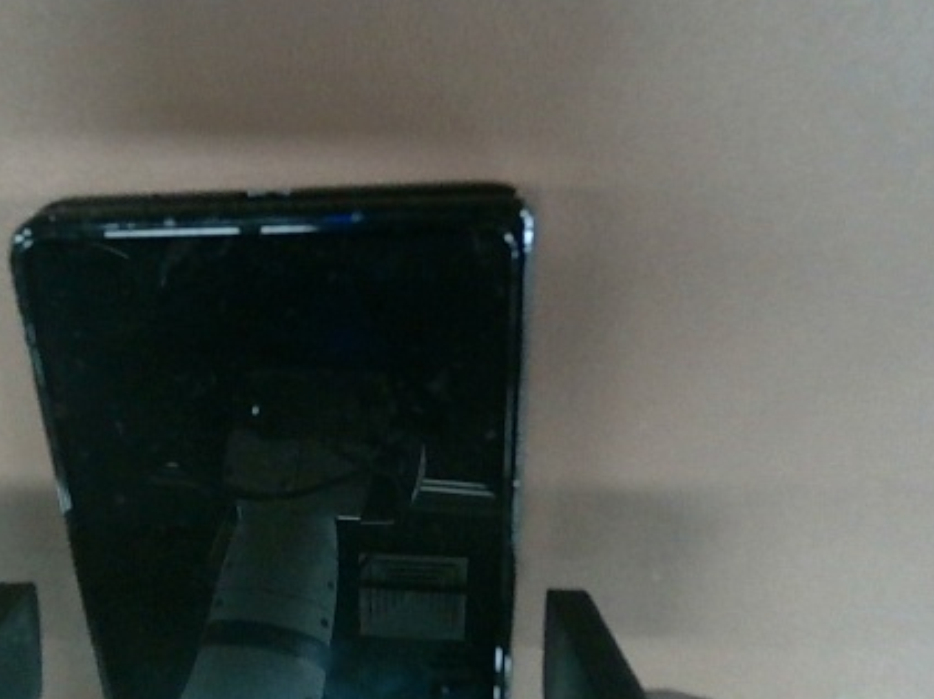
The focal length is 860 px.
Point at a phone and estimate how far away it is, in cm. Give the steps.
Location: (275, 372)
Edges: (65, 513), (514, 502)
Span in pixels = sqrt((514 - 65)^2 + (513 - 502)^2) = 449 px
Real span ≈ 7.0 cm
Depth = focal length * real span / span in pixels = 860 * 7.0 / 449 = 13.4 cm
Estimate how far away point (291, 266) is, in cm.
11.7
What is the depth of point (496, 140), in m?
0.118
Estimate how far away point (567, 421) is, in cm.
13.7
